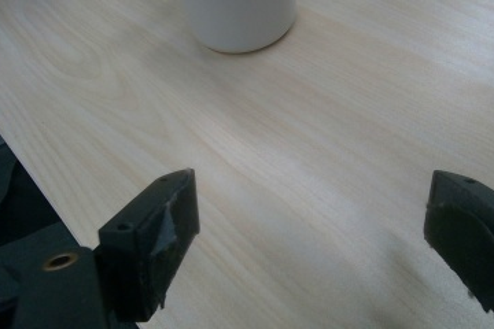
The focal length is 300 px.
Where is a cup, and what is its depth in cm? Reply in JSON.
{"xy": [236, 25], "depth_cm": 16.6}
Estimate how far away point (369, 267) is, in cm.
11.7
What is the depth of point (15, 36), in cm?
22.4
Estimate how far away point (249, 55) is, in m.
0.18
